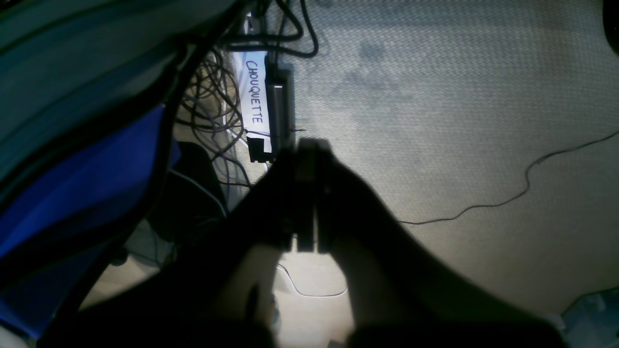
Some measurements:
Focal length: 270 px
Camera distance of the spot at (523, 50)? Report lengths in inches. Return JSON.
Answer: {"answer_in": 17.1}
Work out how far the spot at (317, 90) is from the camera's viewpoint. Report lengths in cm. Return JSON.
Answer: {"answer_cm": 50.2}
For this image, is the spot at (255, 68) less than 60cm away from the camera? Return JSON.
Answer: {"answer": true}
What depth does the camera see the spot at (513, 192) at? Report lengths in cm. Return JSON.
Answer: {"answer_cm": 62.7}
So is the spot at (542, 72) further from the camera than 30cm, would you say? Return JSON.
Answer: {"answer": true}
